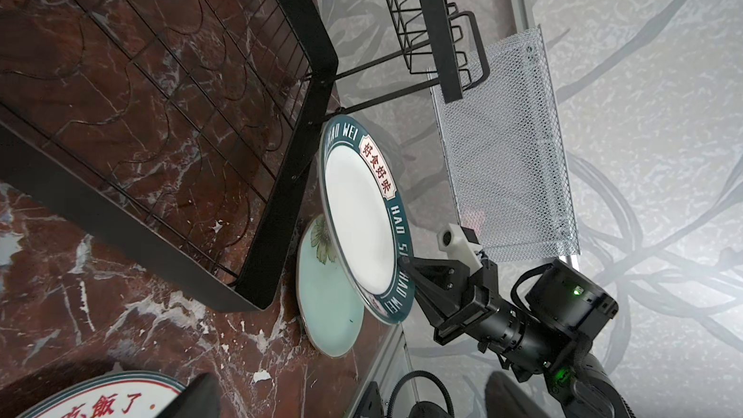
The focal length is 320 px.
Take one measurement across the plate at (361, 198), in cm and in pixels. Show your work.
Physical size ≈ 19.4 cm
Opposite edges: (340, 115), (392, 323)
Size in the image = √((392 − 340)² + (323 − 115)²) = 214 px
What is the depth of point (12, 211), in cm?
19.1
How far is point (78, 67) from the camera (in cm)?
23.6
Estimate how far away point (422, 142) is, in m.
0.69
